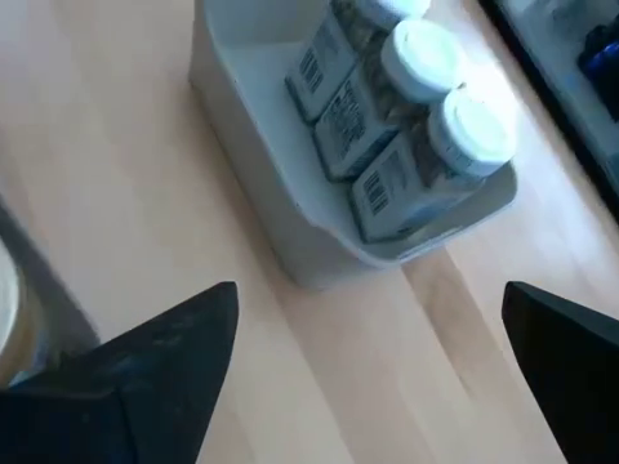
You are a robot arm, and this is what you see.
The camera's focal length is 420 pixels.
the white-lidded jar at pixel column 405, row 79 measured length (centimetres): 11
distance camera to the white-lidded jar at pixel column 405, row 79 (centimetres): 20
